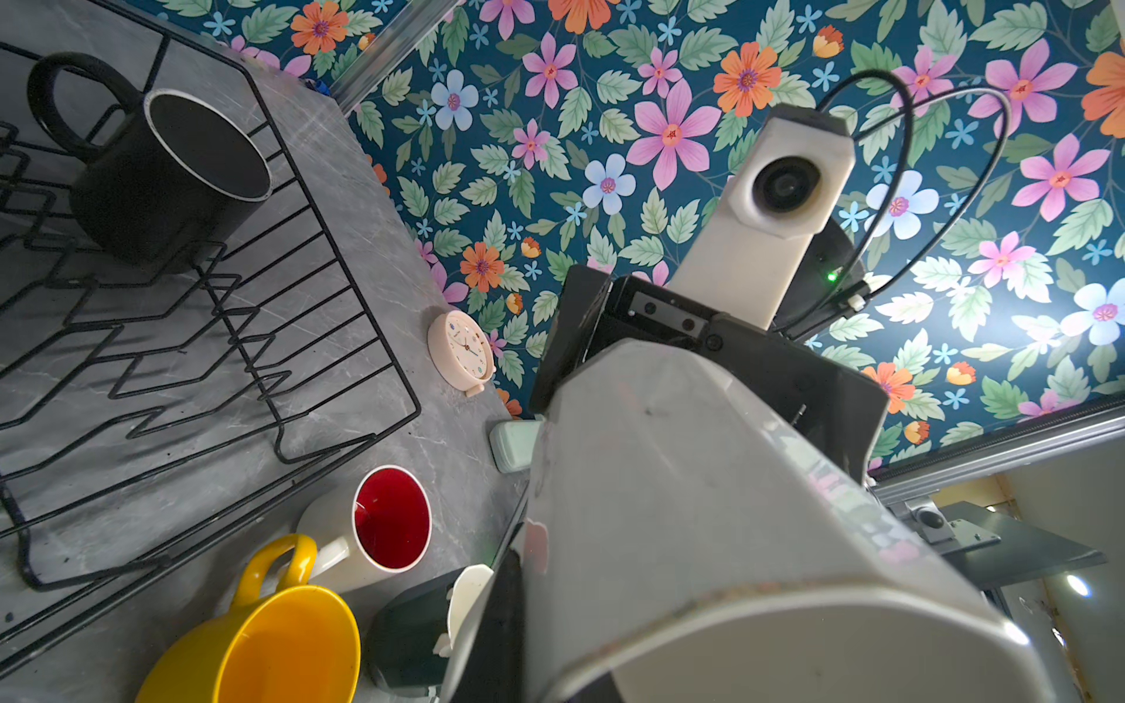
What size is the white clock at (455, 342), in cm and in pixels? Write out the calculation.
Physical size ~ 12.6 cm
Edge pixels: (437, 317), (484, 384)
Size in the image = sqrt((484 - 437)**2 + (384 - 317)**2) = 82 px
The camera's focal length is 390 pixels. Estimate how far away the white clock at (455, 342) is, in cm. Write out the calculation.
Distance = focal length * physical size / size in the image = 390 * 12.6 / 82 = 59.9 cm
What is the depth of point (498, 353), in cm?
80.4
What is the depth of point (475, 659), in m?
0.064
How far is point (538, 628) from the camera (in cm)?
6.3
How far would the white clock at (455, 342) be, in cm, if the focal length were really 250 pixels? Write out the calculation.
Distance = focal length * physical size / size in the image = 250 * 12.6 / 82 = 38.4 cm
